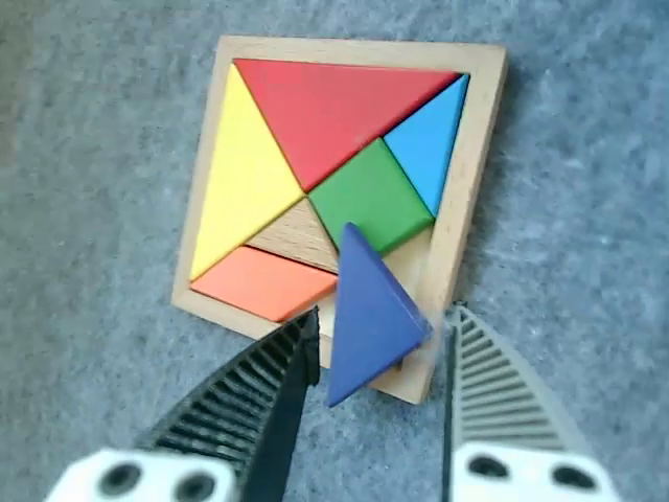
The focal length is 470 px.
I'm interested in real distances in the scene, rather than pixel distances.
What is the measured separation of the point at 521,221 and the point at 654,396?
63 millimetres

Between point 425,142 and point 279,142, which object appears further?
point 279,142

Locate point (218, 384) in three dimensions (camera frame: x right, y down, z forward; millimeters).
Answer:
(-24, 28, 98)

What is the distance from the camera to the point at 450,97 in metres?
0.157

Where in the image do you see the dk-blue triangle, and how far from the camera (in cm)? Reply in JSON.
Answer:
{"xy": [361, 288], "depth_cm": 15.9}

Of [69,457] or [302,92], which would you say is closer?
[302,92]

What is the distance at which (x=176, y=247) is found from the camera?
0.222m

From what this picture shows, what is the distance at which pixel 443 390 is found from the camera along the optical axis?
0.163m

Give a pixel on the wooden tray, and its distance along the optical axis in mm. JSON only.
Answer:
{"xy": [476, 157], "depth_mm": 152}

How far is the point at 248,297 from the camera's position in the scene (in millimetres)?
192

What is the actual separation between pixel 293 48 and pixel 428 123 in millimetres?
65

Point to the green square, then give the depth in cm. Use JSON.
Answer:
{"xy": [371, 200], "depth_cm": 16.7}

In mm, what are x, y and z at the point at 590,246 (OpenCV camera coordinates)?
(78, -1, 145)

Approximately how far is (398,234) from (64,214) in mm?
195

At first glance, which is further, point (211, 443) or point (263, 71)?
point (263, 71)

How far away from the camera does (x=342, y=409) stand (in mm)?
181

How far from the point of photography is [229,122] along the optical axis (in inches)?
7.83

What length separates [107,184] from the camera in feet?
0.799

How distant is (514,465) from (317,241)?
0.117 metres

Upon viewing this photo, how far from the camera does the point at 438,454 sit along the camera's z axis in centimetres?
16.3
